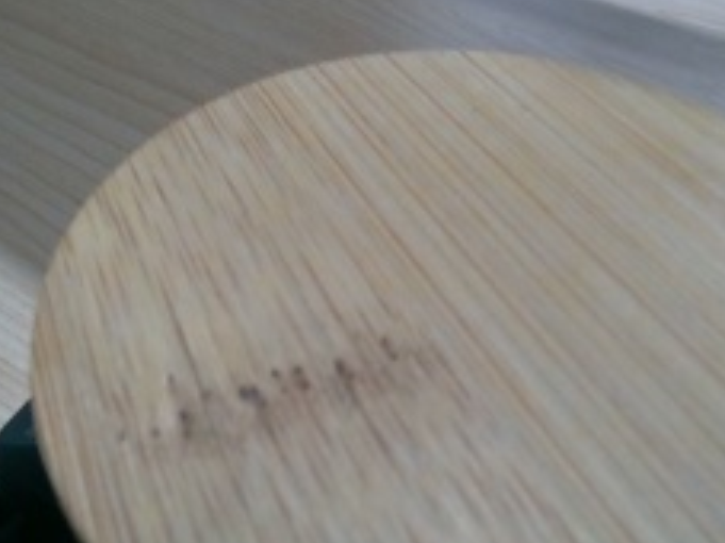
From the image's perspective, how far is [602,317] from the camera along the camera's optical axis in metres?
0.060

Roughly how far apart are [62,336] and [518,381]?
0.040 metres

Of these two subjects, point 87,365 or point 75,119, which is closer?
point 87,365

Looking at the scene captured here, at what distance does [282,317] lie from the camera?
6.1 cm

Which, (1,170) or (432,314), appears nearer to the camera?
(432,314)

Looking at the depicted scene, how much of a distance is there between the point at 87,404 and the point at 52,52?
22.6cm

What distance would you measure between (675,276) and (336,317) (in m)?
0.031

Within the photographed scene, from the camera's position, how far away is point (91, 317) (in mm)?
62

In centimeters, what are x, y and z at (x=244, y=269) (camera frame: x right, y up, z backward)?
(-1.1, 0.0, -6.5)

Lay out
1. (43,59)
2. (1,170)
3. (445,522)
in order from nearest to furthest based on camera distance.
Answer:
(445,522) → (1,170) → (43,59)

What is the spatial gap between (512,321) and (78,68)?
0.221 meters

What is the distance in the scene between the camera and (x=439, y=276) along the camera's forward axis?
0.208 feet

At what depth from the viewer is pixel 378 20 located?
0.262 m

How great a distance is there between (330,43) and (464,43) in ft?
0.155

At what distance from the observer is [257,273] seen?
0.211 ft

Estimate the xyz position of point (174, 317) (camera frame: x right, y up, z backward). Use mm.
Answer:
(-17, -4, -61)

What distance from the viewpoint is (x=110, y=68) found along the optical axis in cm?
23.7

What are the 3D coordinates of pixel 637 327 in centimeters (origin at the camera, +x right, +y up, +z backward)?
(2.4, -0.5, -6.0)

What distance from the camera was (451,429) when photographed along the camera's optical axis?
0.053m

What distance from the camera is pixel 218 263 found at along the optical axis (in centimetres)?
6.5

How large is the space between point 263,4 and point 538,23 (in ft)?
0.338

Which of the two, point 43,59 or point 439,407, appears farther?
point 43,59

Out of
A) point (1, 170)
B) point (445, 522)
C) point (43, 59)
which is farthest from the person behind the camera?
point (43, 59)
